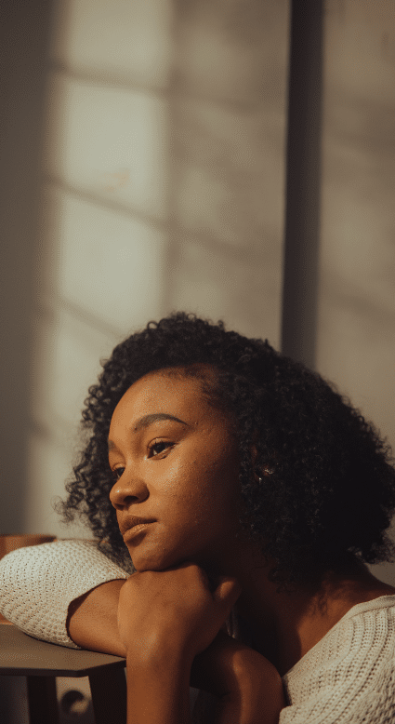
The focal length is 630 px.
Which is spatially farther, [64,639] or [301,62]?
[301,62]

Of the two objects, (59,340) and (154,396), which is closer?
(154,396)

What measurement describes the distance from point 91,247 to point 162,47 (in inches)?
13.3

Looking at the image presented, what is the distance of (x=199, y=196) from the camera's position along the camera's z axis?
1042 millimetres

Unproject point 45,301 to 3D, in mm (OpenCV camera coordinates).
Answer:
(-250, -100, 1039)

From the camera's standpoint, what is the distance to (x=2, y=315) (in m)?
1.03

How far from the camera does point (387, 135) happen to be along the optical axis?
3.38 feet

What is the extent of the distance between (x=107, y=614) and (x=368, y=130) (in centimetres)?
83

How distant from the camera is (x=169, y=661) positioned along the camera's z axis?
2.02 ft

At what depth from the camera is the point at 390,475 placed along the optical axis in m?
0.84

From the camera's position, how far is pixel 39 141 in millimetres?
1033

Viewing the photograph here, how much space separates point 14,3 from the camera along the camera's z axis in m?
1.00

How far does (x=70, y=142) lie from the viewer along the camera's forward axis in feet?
3.39

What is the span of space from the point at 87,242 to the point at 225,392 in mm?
423

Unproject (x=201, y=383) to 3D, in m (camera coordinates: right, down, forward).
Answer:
(0.00, 0.03, 0.75)

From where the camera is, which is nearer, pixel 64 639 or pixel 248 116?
pixel 64 639

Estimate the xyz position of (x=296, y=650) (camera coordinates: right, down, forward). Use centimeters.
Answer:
(12, 34, 74)

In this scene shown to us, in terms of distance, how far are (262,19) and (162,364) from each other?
60cm

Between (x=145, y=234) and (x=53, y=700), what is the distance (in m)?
0.77

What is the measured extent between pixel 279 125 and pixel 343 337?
0.36 meters

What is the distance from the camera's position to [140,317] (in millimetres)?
1058
